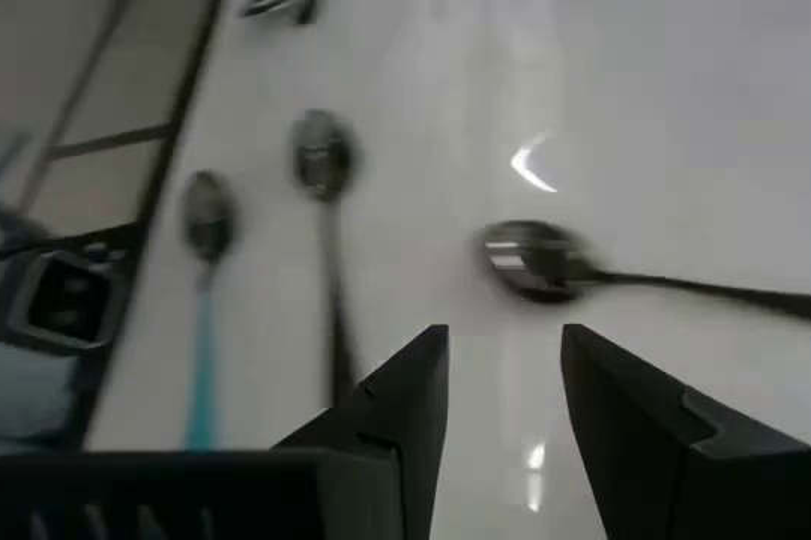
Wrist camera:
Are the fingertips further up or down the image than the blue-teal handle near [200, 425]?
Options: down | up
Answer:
up
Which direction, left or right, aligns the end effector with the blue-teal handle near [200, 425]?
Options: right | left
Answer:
left
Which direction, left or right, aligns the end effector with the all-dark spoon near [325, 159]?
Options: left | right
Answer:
left
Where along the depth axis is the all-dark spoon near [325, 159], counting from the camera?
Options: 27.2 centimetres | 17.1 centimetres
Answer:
27.2 centimetres
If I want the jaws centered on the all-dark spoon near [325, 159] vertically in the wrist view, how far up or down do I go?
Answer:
Up 1.7 centimetres.
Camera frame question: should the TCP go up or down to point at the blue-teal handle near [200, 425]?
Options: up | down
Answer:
down
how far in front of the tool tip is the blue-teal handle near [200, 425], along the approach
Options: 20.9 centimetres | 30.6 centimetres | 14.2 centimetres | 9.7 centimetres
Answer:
9.7 centimetres
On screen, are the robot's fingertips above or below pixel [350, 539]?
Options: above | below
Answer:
above
